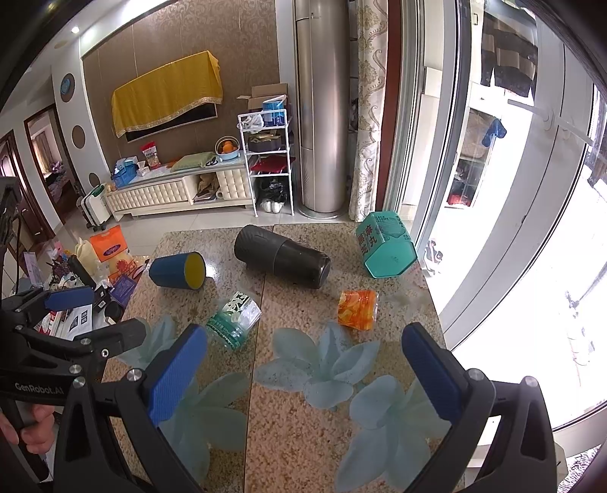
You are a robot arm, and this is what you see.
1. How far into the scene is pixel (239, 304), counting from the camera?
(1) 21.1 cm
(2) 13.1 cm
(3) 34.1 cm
3
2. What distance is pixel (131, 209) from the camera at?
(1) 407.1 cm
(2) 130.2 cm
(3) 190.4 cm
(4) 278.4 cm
3
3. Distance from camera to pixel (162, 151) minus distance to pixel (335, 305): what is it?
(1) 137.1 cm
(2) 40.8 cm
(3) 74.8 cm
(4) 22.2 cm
1
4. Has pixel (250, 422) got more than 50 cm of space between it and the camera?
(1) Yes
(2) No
2
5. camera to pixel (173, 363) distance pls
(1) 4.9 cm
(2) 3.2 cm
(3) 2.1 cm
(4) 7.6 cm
4
